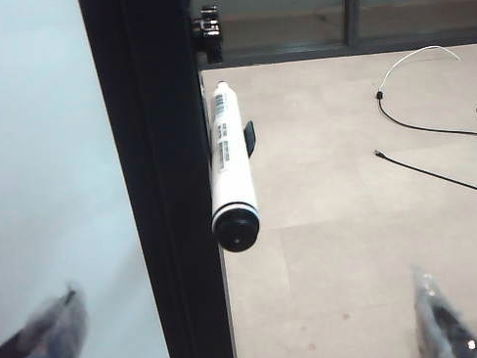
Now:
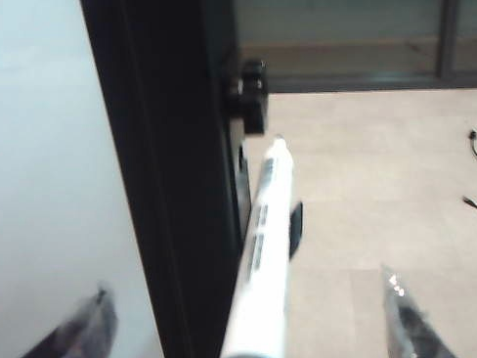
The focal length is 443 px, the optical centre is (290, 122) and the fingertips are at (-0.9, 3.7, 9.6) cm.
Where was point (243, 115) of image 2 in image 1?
[206, 49]
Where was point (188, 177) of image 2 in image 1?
[167, 97]
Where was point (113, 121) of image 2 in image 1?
[98, 58]
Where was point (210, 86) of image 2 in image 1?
[183, 20]
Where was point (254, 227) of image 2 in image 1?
[218, 138]
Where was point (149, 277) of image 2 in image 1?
[132, 194]
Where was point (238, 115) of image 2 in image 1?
[202, 49]
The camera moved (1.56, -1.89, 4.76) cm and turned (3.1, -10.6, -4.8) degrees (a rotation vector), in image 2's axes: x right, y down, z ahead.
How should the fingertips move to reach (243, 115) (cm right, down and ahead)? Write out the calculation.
Same point in image 1: (206, 49)
Lens distortion: small
With the camera's turn undone = (206, 49) rotated by (-3.1, 10.6, 4.8) degrees = (294, 71)
Parallax in x = 294 − 243 = 51 px
Pixels from centre = 294 − 290 = 4 px
Depth = (focal length × move right − pixels from centre × move ahead) ÷ parallax = (443 × 1.56 − 4 × 4.76) ÷ 51 = (691.08 − 19.04) ÷ 51 = 672.04 ÷ 51 = 13.2 cm
Right of the camera = (x − centre x) × depth ÷ focal length = (243 − 290) × 13.2 ÷ 443 = -1.4 cm
Down from the camera = (y − centre y) × depth ÷ focal length = (115 − 122) × 13.2 ÷ 443 = -0.2 cm
From the fingertips = (right, down, depth) − fingertips = (-1.4, -0.2, 13.2) − (-0.9, 3.7, 9.6) = (-0.5, -3.9, 3.6) cm
If I closed now, would that point be between the fingertips? no
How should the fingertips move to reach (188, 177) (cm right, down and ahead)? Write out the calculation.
Same point in image 1: (167, 97)
Lens distortion: small
With the camera's turn undone = (167, 97) rotated by (-3.1, 10.6, 4.8) degrees = (253, 115)
Parallax in x = 253 − 188 = 65 px
Pixels from centre = 253 − 290 = -37 px
Depth = (focal length × move right − pixels from centre × move ahead) ÷ parallax = (443 × 1.56 − (-37) × 4.76) ÷ 65 = (691.08 − (-176.12)) ÷ 65 = 867.2 ÷ 65 = 13.3 cm
Right of the camera = (x − centre x) × depth ÷ focal length = (188 − 290) × 13.3 ÷ 443 = -3.1 cm
Down from the camera = (y − centre y) × depth ÷ focal length = (177 − 122) × 13.3 ÷ 443 = 1.7 cm
From the fingertips = (right, down, depth) − fingertips = (-3.1, 1.7, 13.3) − (-0.9, 3.7, 9.6) = (-2.2, -2.0, 3.7) cm
If I closed now, would that point be between the fingertips? no
